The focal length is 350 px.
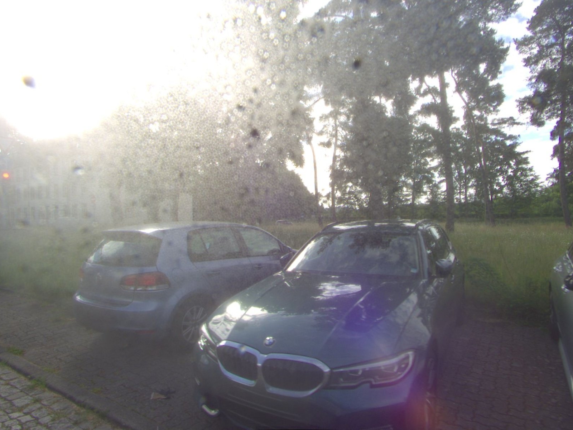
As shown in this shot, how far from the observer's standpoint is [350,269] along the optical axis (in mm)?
4613

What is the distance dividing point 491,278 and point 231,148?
19.5 meters

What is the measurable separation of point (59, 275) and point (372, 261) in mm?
5843

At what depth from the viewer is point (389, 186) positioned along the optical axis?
34.3 ft

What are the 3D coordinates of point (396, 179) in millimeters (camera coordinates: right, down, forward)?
(3344, -1029, 10604)

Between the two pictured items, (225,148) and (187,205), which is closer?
(225,148)

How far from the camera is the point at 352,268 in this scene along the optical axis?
15.0ft

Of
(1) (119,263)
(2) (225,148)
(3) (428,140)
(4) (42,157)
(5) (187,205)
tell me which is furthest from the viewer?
(5) (187,205)

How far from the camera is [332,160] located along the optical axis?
166 feet

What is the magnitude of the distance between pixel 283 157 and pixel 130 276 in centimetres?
1876

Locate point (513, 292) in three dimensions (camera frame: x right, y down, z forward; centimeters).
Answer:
(341, 112, 518)

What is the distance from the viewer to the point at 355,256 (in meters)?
4.65

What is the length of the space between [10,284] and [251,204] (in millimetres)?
16275

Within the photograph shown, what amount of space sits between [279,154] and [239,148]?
22.9 ft

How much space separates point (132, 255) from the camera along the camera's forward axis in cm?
446

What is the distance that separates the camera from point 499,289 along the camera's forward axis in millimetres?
4944

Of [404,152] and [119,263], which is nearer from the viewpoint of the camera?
[119,263]

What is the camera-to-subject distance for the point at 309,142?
8012mm

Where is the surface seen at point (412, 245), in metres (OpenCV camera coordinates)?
(1.51, 0.35, 4.17)

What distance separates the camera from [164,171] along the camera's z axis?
32.7 meters

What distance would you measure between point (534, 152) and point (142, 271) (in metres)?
52.5

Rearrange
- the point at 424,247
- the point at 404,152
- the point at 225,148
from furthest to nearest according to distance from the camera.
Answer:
the point at 225,148, the point at 404,152, the point at 424,247

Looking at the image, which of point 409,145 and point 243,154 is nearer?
point 409,145
